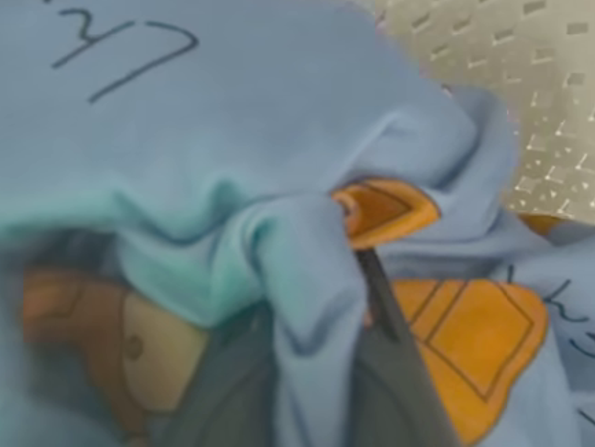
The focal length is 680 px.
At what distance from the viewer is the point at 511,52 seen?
0.604ft

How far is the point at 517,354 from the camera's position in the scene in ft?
0.344

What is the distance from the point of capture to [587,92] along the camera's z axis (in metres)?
0.180

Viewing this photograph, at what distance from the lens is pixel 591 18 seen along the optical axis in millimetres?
159
